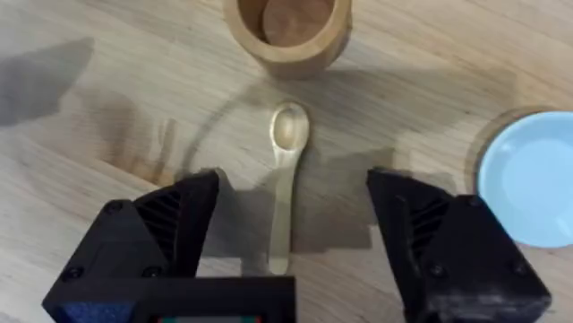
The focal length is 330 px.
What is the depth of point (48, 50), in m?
0.216
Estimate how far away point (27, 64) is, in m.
0.218
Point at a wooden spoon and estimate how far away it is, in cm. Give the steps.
Location: (289, 124)
Endpoints: (288, 268), (290, 102)
Size in pixels = sqrt((290 - 288)^2 + (268 - 102)^2) = 166 px
True size ≈ 10.7 cm
Depth = focal length * true size / size in pixels = 330 * 10.7 / 166 = 21.3 cm
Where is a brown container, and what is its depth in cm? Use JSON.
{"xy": [291, 31], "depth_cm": 20.1}
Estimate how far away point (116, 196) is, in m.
0.222
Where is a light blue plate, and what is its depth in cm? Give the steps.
Location: (525, 167)
Endpoints: (525, 117), (525, 243)
Size in pixels = 243 - 117 = 126 px
True size ≈ 7.4 cm
Depth = focal length * true size / size in pixels = 330 * 7.4 / 126 = 19.4 cm
